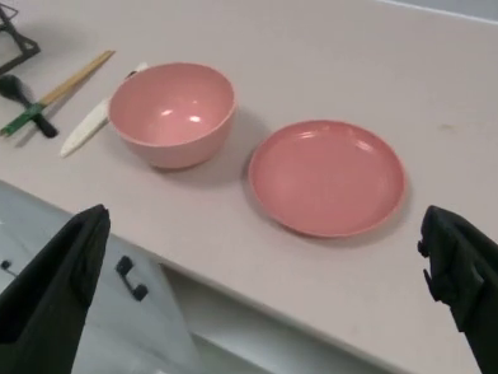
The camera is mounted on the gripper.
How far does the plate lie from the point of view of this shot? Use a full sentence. As far as I can tell, the plate is 48.2 cm from the camera.
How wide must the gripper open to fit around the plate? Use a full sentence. The width of the plate is 17.1 cm.
